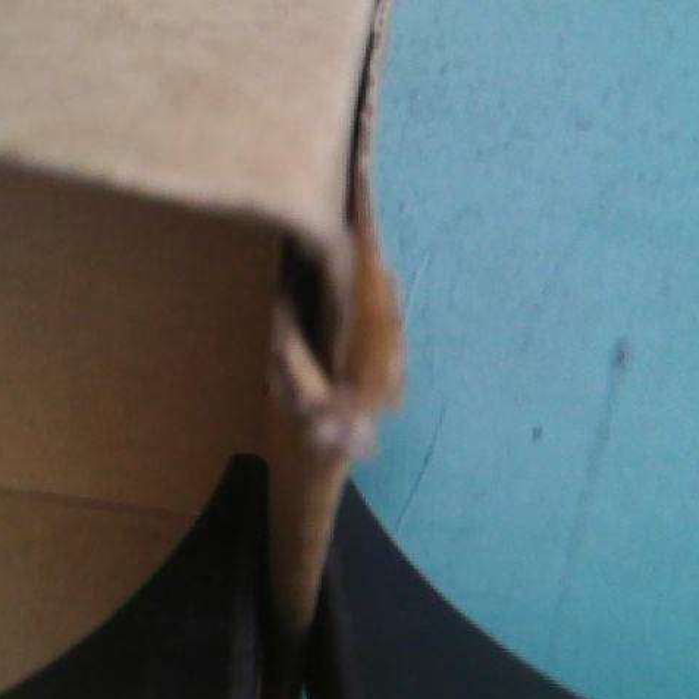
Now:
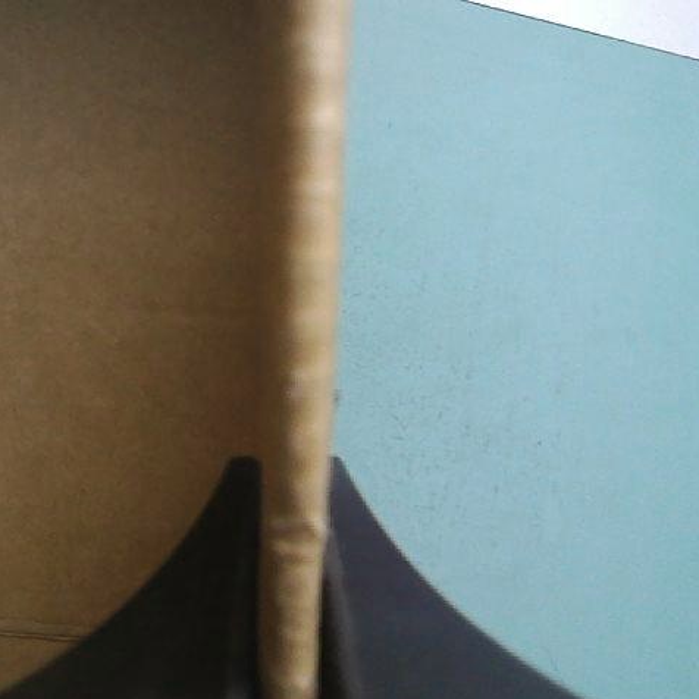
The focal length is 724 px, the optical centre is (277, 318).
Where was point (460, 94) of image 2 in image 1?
out of view
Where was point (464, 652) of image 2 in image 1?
on the gripper
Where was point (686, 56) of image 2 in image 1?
out of view
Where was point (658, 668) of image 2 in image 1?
out of view
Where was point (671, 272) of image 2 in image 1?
out of view
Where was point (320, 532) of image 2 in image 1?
moved
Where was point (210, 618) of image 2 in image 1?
on the gripper
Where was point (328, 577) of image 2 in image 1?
on the gripper
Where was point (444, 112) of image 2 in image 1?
out of view
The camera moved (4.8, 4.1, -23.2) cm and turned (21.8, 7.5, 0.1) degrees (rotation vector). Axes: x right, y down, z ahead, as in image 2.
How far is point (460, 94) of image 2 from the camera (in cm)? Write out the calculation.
Match in image 1: out of view, so can't triangulate
Depth by eye ≈ 55.7 cm
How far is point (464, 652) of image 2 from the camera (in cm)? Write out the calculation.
Match in image 1: it moves with the camera, so can't triangulate
Depth by eye ≈ 6.8 cm
